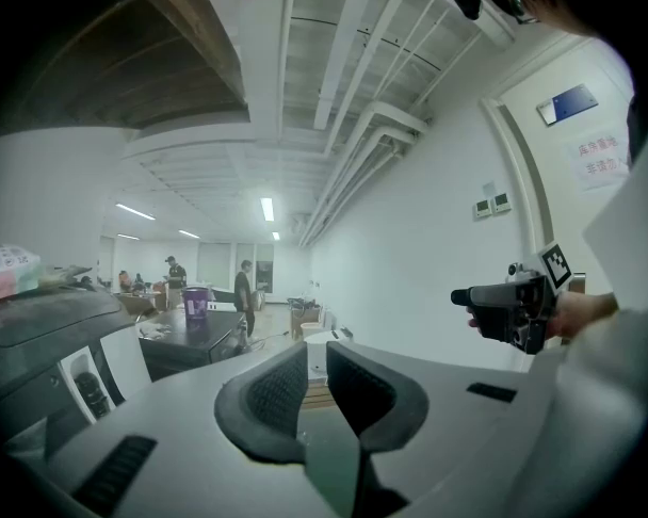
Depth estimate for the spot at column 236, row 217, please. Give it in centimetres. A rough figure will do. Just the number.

385

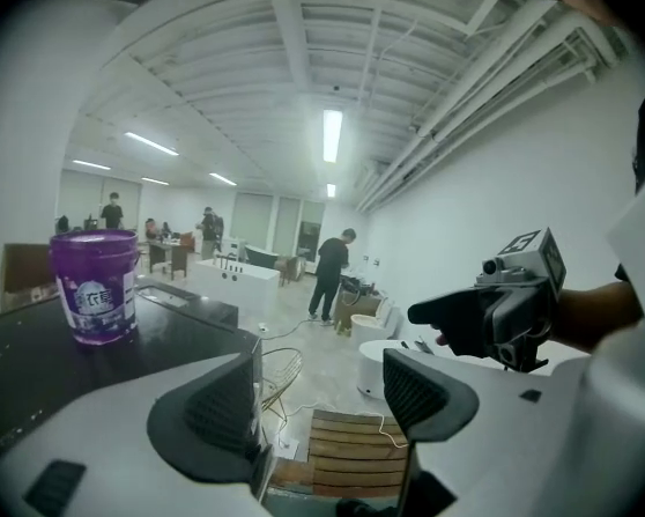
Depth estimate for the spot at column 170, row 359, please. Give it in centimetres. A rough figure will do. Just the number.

19

